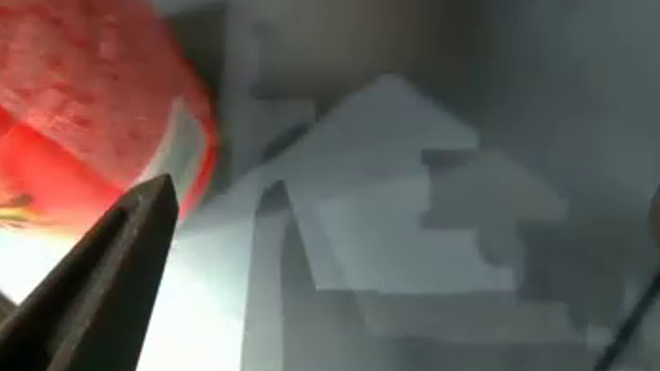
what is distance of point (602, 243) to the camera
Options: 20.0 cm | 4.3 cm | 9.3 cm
20.0 cm

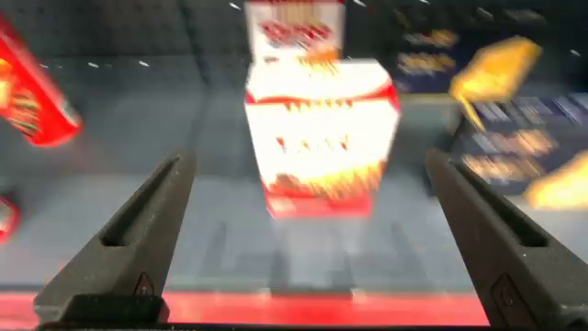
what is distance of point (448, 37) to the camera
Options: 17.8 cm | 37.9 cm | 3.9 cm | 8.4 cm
37.9 cm

